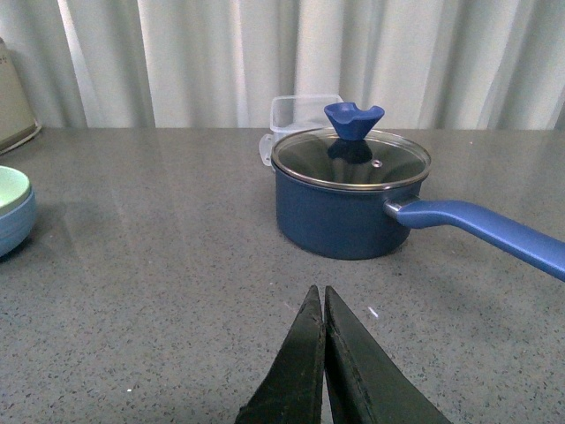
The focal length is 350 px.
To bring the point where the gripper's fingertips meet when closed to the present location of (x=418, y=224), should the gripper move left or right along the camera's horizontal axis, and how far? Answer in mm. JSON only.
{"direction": "right", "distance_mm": 109}

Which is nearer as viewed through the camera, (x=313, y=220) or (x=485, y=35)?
(x=313, y=220)

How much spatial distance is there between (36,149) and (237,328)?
604 mm

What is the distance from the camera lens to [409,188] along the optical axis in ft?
1.085

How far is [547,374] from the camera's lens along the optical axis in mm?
257

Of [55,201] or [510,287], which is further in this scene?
[55,201]

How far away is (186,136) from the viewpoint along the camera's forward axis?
0.716 metres

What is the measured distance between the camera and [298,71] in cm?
70.7

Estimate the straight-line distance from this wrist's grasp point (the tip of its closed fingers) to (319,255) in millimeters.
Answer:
279

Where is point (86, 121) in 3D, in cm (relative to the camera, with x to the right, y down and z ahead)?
(-43.6, -21.1, 77.6)

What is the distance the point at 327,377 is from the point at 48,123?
0.908 m

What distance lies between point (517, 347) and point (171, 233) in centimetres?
35.5

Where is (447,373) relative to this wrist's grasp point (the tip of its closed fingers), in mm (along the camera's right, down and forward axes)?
(113, 93, 156)

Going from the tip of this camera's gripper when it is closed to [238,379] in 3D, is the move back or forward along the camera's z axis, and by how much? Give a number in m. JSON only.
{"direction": "forward", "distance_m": 0.152}

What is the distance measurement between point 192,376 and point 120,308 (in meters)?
0.102

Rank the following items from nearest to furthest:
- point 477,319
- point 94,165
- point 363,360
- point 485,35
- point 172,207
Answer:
1. point 363,360
2. point 477,319
3. point 172,207
4. point 94,165
5. point 485,35

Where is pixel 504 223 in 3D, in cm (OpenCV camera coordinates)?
(15.9, 0.5, 25.1)

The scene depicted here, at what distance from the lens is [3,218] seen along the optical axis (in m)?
0.336

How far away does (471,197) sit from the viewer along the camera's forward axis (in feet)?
1.625

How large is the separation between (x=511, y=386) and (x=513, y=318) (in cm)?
7.3

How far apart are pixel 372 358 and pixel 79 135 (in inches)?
31.85

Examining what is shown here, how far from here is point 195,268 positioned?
358mm

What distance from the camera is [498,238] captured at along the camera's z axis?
24.2cm

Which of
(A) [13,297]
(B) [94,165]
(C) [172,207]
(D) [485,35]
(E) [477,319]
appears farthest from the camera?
(D) [485,35]

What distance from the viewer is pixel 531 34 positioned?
702 mm

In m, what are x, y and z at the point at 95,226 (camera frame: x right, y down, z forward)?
(-0.228, 0.013, 0.426)

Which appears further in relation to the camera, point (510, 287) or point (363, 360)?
point (510, 287)
